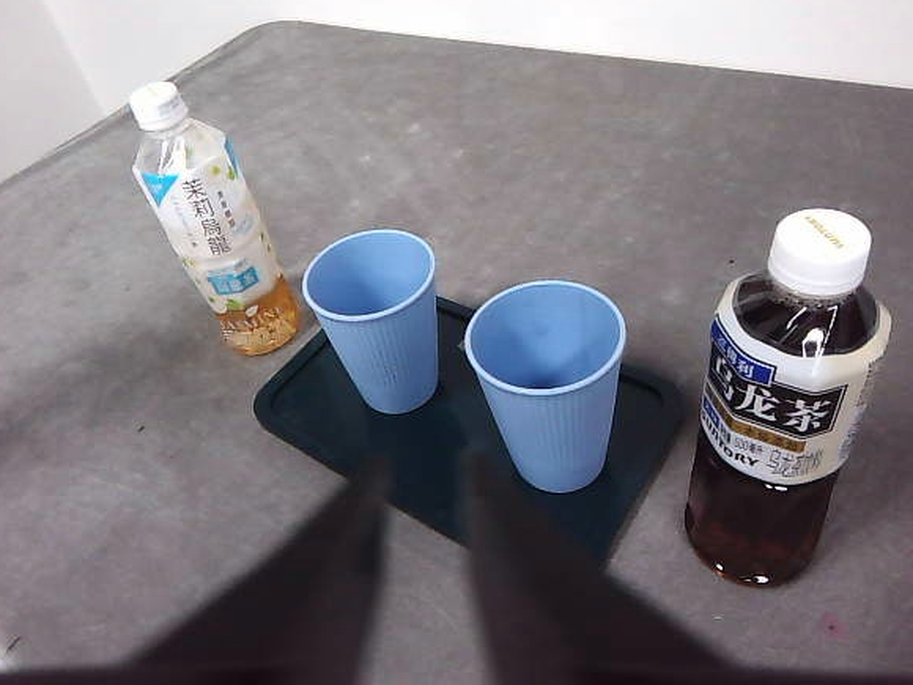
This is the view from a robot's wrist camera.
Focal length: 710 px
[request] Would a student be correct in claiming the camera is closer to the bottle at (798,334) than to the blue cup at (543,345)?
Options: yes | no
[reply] yes
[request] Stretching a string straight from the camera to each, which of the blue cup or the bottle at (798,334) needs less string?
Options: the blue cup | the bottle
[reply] the bottle
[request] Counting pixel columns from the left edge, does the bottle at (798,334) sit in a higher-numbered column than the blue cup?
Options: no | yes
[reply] yes
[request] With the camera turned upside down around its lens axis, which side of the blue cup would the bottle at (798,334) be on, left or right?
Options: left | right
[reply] left
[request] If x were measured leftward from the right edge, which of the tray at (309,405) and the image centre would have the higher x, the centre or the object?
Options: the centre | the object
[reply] the object
